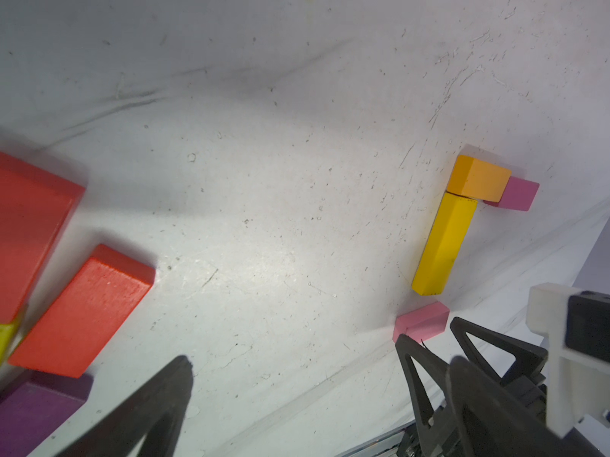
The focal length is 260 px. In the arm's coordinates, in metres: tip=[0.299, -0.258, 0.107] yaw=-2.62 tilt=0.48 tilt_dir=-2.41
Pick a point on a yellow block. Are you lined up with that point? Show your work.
Yellow block: pixel (456, 208)
Where the gripper would land: (262, 261)
Error right in the image ~ 0.162 m
Error up in the image ~ 0.015 m
Image right, in the arm's axes = (cos(yaw), sin(yaw)) = (cos(-2.62), sin(-2.62)) = (-0.867, -0.498)
Image up, in the arm's axes = (-sin(yaw), cos(yaw)) = (0.498, -0.867)
Move = error right * image right + error up * image up = 0.162 * (-0.867, -0.498) + 0.015 * (0.498, -0.867) = (-0.133, -0.094) m
New position = tip + move = (0.299, -0.258) + (-0.133, -0.094) = (0.166, -0.352) m
Distance to move = sqrt((-0.133)**2 + (-0.094)**2) = 0.163 m
Lined up (within 0.02 m)? 0.163 >= 0.02, so no
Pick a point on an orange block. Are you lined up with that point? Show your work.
Orange block: pixel (85, 315)
Where the gripper would land: (262, 261)
Error right in the image ~ -0.087 m
Error up in the image ~ 0.001 m
Image right, in the arm's axes = (cos(yaw), sin(yaw)) = (cos(-2.62), sin(-2.62)) = (-0.867, -0.498)
Image up, in the arm's axes = (-sin(yaw), cos(yaw)) = (0.498, -0.867)
Move = error right * image right + error up * image up = -0.087 * (-0.867, -0.498) + 0.001 * (0.498, -0.867) = (0.076, 0.042) m
New position = tip + move = (0.299, -0.258) + (0.076, 0.042) = (0.375, -0.216) m
Distance to move = sqrt(0.076**2 + 0.042**2) = 0.087 m
Lined up (within 0.02 m)? 0.087 >= 0.02, so no
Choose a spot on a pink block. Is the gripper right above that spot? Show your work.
Pink block: pixel (421, 324)
Where the gripper would land: (262, 261)
Error right in the image ~ 0.147 m
Error up in the image ~ -0.099 m
Image right, in the arm's axes = (cos(yaw), sin(yaw)) = (cos(-2.62), sin(-2.62)) = (-0.867, -0.498)
Image up, in the arm's axes = (-sin(yaw), cos(yaw)) = (0.498, -0.867)
Move = error right * image right + error up * image up = 0.147 * (-0.867, -0.498) + (-0.099) * (0.498, -0.867) = (-0.177, 0.013) m
New position = tip + move = (0.299, -0.258) + (-0.177, 0.013) = (0.122, -0.245) m
Distance to move = sqrt((-0.177)**2 + 0.013**2) = 0.177 m
Lined up (within 0.02 m)? 0.177 >= 0.02, so no
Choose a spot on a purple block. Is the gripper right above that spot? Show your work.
Purple block: pixel (37, 402)
Where the gripper would land: (262, 261)
Error right in the image ~ -0.116 m
Error up in the image ~ -0.037 m
Image right, in the arm's axes = (cos(yaw), sin(yaw)) = (cos(-2.62), sin(-2.62)) = (-0.867, -0.498)
Image up, in the arm's axes = (-sin(yaw), cos(yaw)) = (0.498, -0.867)
Move = error right * image right + error up * image up = -0.116 * (-0.867, -0.498) + (-0.037) * (0.498, -0.867) = (0.082, 0.090) m
New position = tip + move = (0.299, -0.258) + (0.082, 0.090) = (0.381, -0.168) m
Distance to move = sqrt(0.082**2 + 0.090**2) = 0.122 m
Lined up (within 0.02 m)? 0.122 >= 0.02, so no
